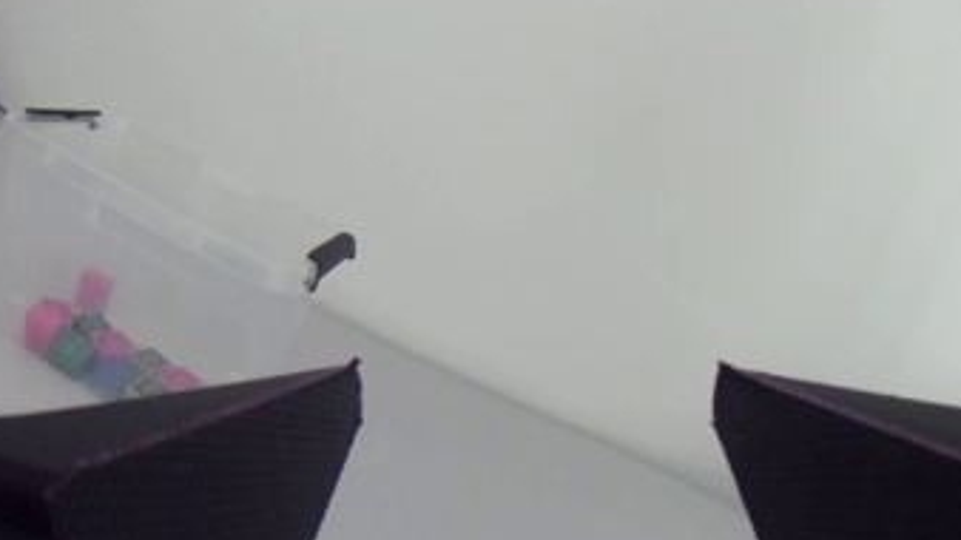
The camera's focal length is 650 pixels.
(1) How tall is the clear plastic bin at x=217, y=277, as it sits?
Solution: 17.7cm
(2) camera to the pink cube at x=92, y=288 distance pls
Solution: 37.8cm
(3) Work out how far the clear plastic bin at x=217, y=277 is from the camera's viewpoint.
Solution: 37.3cm
